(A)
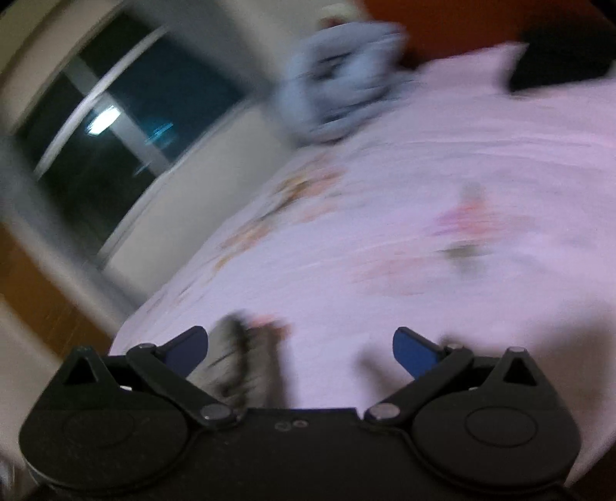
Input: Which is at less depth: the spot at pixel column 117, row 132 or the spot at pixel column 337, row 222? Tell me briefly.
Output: The spot at pixel column 337, row 222.
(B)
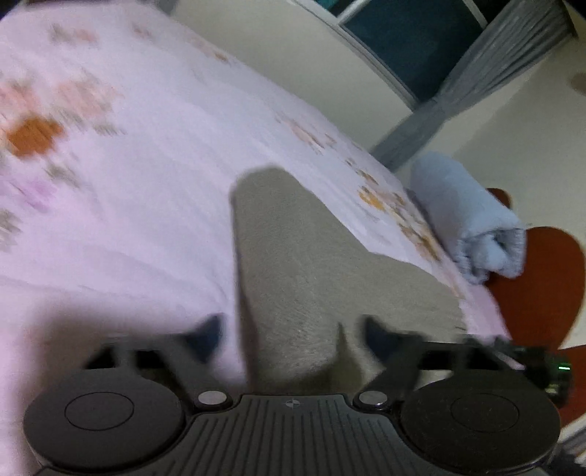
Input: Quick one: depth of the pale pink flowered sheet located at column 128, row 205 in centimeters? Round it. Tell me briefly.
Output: It's 17 cm away.
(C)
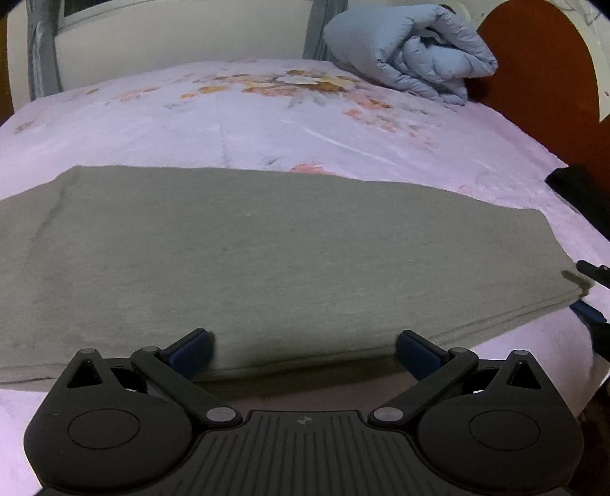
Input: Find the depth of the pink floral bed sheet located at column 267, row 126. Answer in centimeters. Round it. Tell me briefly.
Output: Roughly 39 cm from the viewpoint.
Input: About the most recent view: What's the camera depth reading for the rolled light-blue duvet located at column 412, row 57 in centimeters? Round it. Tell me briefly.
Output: 64 cm, roughly.
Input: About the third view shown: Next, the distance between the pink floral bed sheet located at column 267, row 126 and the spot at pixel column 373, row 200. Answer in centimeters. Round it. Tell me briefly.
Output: I'd say 22 cm.
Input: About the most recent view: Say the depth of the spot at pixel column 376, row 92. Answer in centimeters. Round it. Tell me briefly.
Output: It's about 66 cm away.
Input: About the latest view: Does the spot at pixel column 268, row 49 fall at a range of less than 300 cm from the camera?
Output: yes
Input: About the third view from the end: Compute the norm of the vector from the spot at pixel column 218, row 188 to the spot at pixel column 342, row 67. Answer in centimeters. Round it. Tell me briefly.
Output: Looks like 120 cm.
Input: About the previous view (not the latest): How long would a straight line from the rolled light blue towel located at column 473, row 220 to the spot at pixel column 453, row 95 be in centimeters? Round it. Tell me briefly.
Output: I'd say 105 cm.
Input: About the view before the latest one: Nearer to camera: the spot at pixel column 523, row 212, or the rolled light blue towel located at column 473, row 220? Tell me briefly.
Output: The rolled light blue towel located at column 473, row 220, by the look of it.
